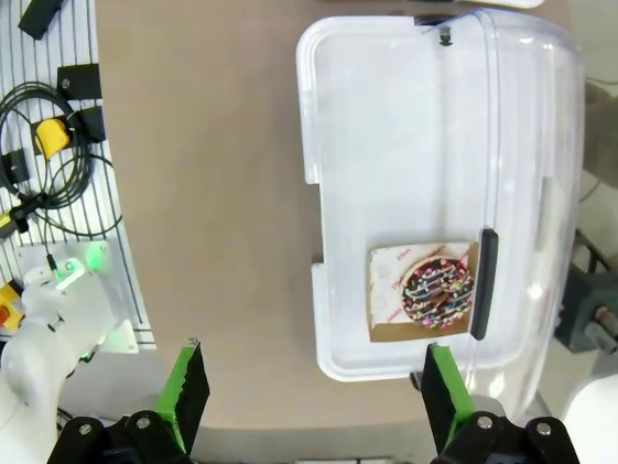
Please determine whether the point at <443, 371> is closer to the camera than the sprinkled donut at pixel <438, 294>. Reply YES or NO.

YES

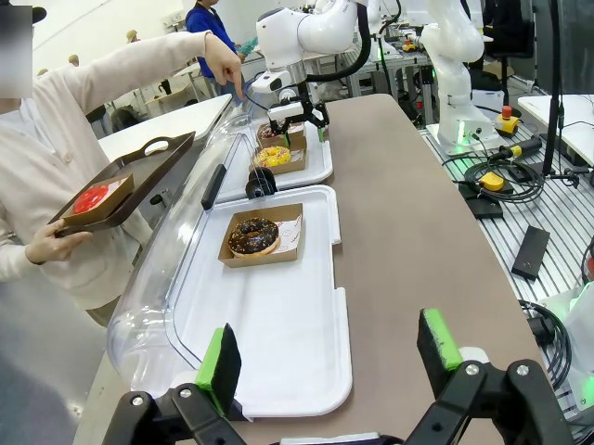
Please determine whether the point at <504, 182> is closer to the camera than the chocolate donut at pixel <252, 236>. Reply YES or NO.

NO

